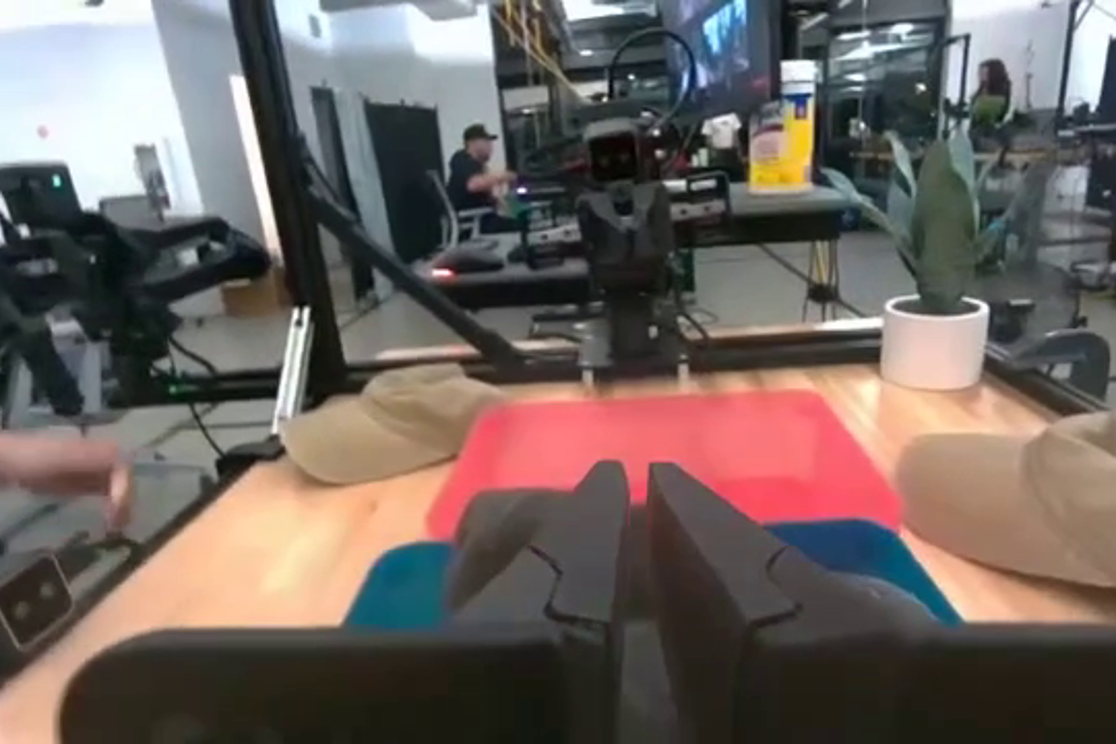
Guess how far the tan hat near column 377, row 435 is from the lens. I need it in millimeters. 588 millimeters.
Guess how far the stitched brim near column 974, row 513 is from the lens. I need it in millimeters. 407 millimeters.
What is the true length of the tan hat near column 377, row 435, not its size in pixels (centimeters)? 18.3 centimeters.
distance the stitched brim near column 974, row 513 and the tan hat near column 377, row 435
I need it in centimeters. 45.7 centimeters.
